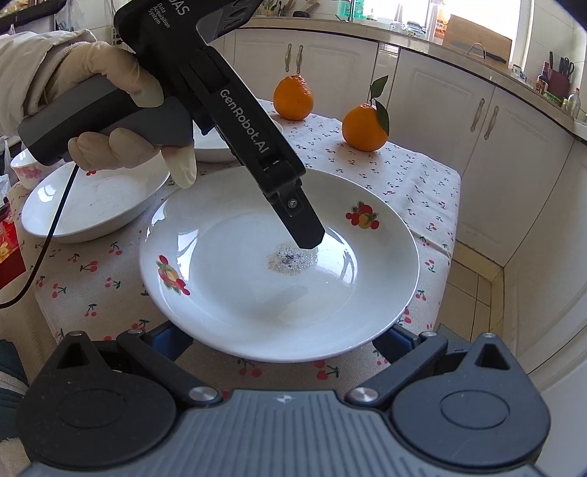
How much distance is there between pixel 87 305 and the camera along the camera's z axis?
0.163 metres

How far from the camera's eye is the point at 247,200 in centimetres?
20.6

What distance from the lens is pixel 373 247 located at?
17.9 cm

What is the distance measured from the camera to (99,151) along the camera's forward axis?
4.83 inches

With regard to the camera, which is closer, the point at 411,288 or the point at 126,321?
the point at 411,288

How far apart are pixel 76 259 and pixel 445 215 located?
1.389 ft

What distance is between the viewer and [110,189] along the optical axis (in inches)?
10.40

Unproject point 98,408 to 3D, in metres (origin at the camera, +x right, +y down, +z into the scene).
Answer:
(-0.042, 0.035, 0.043)

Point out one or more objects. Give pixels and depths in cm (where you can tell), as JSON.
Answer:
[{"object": "small cup", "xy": [28, 171]}, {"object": "white plate", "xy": [279, 290], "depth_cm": 15.8}]

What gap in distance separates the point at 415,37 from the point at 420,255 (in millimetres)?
919

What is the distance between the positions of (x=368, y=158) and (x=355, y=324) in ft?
1.158

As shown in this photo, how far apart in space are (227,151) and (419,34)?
1.366 meters

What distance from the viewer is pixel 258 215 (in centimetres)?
20.4

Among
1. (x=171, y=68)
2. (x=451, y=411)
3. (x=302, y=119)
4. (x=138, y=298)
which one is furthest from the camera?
(x=302, y=119)

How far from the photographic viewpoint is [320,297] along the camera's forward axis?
0.154m

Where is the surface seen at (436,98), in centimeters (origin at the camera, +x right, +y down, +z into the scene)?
(56.3, -56.7, 78.2)

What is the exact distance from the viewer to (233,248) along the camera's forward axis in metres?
0.179

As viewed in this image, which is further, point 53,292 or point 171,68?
point 53,292
